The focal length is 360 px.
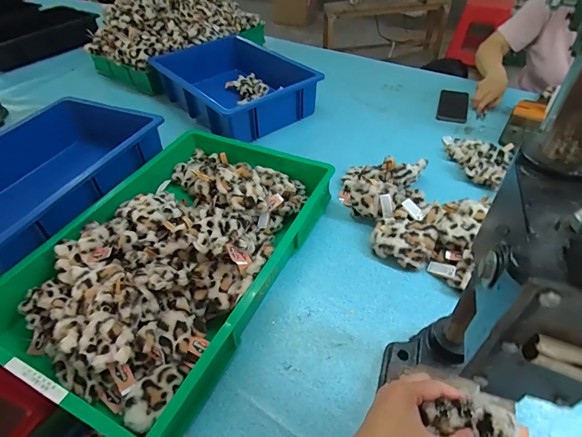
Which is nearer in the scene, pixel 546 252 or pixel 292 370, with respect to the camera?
pixel 546 252

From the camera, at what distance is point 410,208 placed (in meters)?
0.685

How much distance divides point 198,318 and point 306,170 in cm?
40.0

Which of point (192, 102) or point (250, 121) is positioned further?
point (192, 102)

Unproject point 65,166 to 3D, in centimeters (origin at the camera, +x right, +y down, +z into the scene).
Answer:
(-58.1, -13.4, 93.5)

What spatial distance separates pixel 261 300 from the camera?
601mm

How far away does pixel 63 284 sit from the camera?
1.798ft

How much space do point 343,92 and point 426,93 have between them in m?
0.247

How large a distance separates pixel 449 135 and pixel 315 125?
34.3 centimetres

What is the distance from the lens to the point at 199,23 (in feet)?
3.702

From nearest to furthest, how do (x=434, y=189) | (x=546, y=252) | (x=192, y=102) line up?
(x=546, y=252) < (x=434, y=189) < (x=192, y=102)

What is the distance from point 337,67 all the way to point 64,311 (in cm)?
109.5

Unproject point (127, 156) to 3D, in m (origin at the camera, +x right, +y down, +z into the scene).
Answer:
(-0.337, -0.129, 0.748)

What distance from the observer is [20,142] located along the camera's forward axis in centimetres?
82.1

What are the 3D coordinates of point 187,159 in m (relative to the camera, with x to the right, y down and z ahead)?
(-0.235, -0.134, 0.820)

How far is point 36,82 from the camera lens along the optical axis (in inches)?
47.08

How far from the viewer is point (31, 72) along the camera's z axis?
1220mm

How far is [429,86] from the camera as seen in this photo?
3.651ft

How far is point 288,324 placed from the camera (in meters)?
0.568

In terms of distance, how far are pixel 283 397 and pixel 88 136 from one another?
2.720 feet

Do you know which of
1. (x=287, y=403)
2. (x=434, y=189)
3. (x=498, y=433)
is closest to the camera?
(x=498, y=433)

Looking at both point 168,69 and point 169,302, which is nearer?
point 169,302

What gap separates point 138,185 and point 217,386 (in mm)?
422
